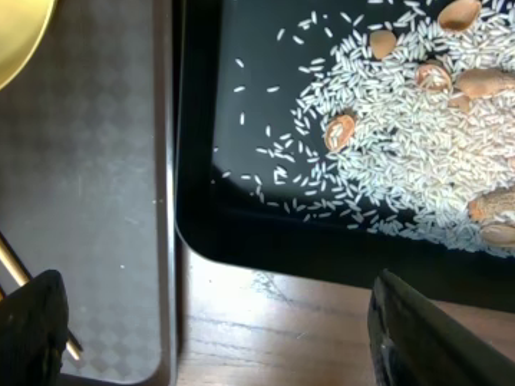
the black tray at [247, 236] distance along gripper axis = 0.143 meters
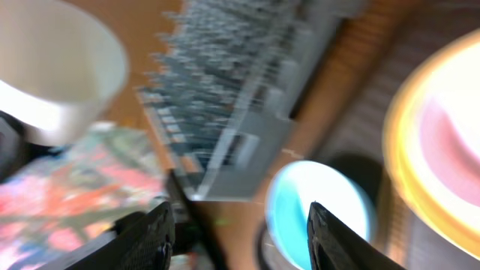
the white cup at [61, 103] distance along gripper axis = 0.133 meters
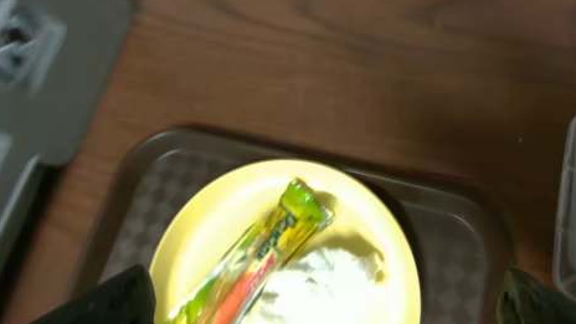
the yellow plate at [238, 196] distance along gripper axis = 0.183 meters
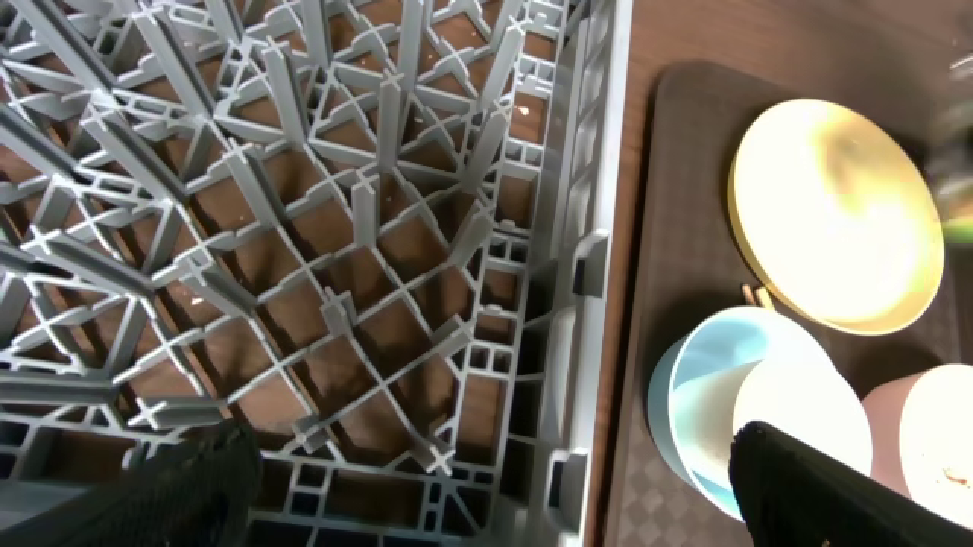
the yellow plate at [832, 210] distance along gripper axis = 0.295 meters
